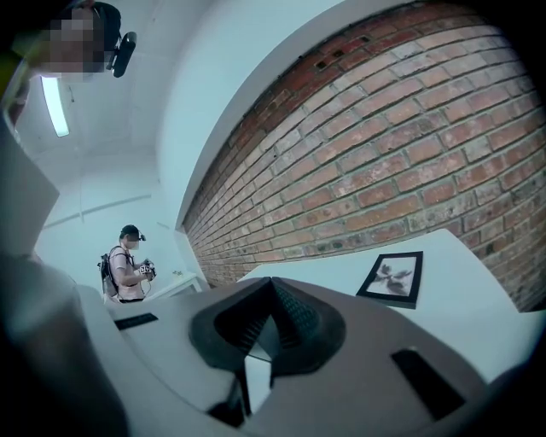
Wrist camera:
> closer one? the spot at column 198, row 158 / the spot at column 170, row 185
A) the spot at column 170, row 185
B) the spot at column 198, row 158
B)
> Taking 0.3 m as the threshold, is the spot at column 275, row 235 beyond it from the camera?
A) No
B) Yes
B)
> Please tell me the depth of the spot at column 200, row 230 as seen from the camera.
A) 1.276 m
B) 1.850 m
A)
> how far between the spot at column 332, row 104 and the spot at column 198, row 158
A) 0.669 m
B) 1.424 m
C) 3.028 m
A)
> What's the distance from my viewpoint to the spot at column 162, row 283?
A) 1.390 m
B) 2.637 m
A)
